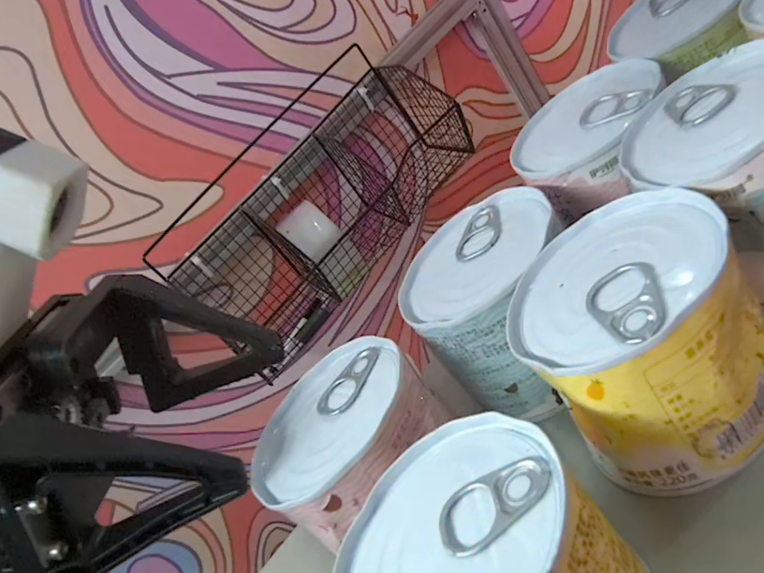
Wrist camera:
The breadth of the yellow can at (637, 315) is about 6 cm.
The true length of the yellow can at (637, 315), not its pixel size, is 9 cm.
